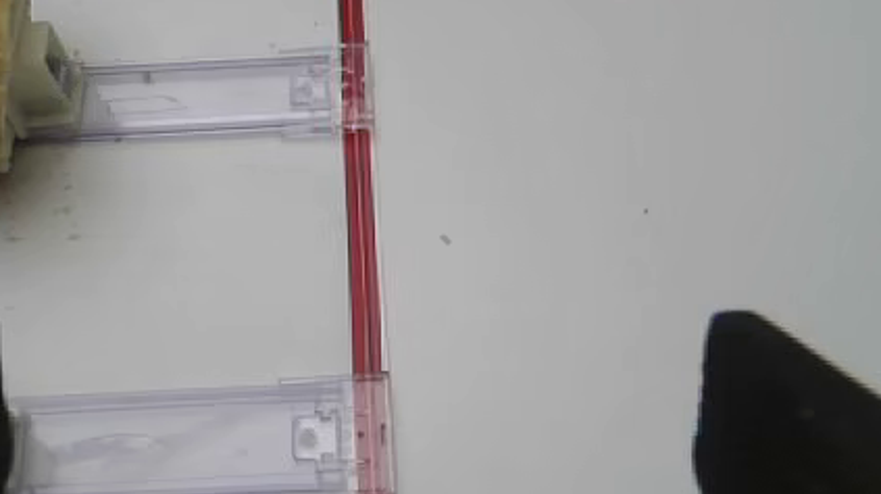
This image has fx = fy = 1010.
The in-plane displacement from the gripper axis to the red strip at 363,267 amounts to 0.005 meters right and 0.112 meters down.
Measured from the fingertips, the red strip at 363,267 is 0.243 meters away.
